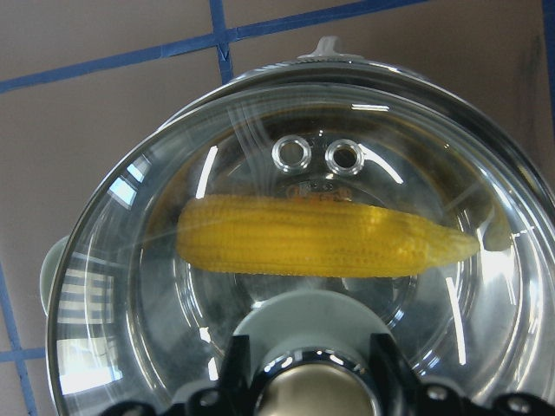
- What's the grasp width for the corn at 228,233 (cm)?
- About 4.4 centimetres.
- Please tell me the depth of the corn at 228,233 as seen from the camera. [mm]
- About 231 millimetres.
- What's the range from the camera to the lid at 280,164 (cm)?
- About 23.6 centimetres.
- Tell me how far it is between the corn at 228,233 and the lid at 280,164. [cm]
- About 5.1 centimetres.
